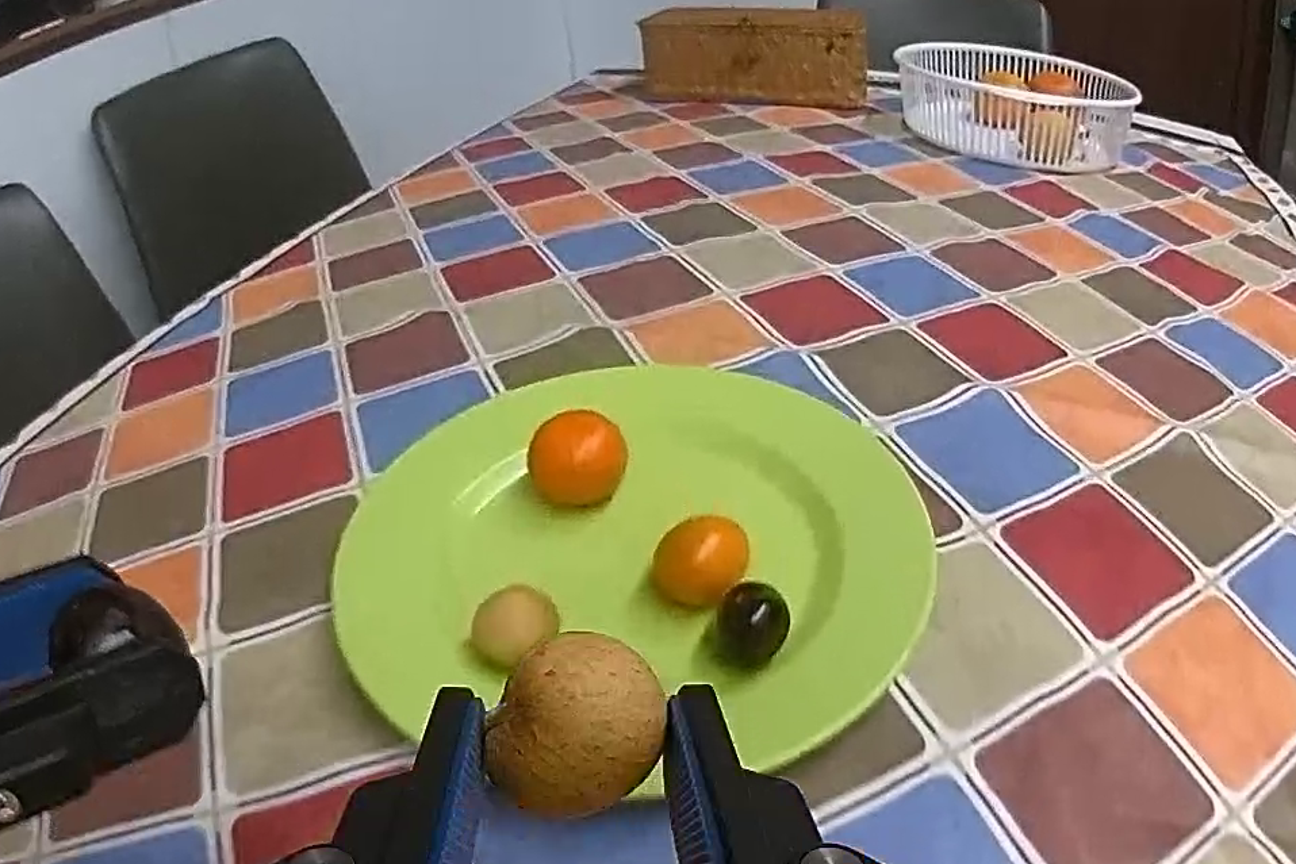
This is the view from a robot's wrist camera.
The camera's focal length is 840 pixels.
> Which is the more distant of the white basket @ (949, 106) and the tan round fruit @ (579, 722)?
The white basket.
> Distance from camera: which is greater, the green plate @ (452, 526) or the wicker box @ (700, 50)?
The wicker box.
